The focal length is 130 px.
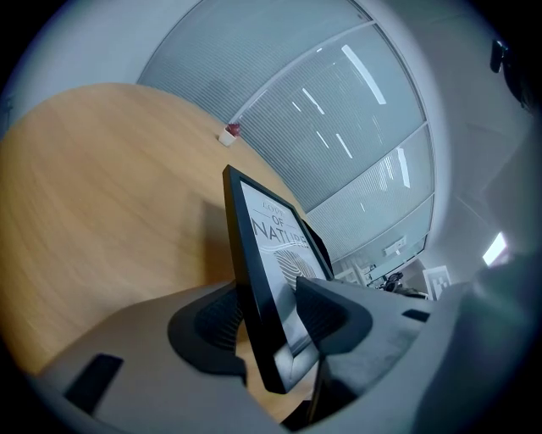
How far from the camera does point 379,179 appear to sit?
1.074 metres

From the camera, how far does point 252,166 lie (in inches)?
19.74

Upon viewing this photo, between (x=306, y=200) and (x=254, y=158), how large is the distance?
81.1cm

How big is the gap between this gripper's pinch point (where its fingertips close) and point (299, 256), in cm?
3.5

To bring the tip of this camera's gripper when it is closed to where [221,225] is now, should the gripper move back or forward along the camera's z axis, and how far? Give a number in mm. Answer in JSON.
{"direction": "forward", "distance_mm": 87}

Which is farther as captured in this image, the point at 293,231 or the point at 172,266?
the point at 293,231

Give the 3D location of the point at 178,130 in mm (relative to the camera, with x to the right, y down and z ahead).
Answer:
(-232, -219, 245)

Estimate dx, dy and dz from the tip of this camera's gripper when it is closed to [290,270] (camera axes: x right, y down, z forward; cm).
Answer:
(1.1, -0.4, 0.3)

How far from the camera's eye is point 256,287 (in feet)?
0.256

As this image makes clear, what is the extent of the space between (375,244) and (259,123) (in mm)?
2230

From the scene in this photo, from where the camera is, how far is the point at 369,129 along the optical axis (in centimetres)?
81.3

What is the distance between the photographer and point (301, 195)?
1230 mm

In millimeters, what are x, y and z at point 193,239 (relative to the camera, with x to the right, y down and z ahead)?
(-96, 28, 146)

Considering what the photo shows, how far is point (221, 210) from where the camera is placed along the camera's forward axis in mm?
216

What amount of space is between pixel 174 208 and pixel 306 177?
113.6 cm

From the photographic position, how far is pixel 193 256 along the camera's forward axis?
0.133 metres

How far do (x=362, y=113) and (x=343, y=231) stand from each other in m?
1.311

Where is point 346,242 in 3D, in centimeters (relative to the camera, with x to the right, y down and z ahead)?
(108.2, 36.1, 162.7)

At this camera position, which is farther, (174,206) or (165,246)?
(174,206)

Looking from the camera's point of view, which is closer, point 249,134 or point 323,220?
point 249,134

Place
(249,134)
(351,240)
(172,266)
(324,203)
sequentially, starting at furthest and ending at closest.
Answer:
(351,240)
(324,203)
(249,134)
(172,266)

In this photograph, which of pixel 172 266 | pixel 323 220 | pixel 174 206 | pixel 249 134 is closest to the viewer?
pixel 172 266

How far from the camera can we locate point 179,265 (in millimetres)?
114

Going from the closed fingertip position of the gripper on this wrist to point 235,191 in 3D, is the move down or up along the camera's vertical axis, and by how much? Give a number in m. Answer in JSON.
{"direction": "up", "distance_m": 0.079}

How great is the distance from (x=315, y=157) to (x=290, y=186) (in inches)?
13.87

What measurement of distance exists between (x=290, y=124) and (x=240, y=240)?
109.1 cm

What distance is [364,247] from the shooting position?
1677 millimetres
